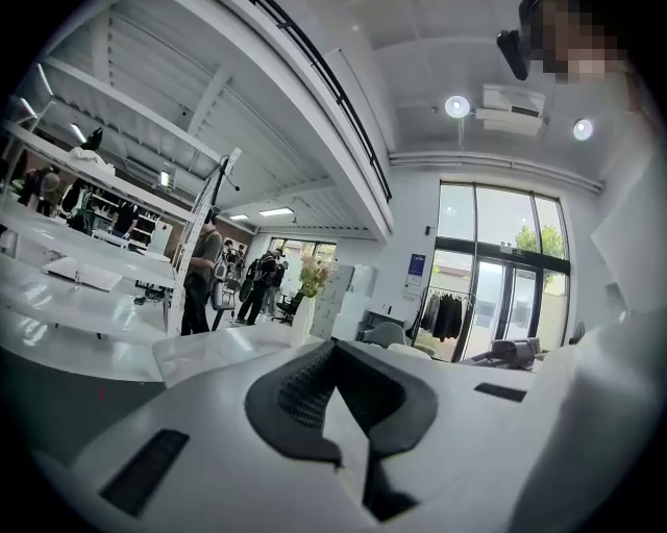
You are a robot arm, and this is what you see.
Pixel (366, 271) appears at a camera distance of 3.4 meters.
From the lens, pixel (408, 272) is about 3.2 meters away.
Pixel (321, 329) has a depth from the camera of 3.4 meters.
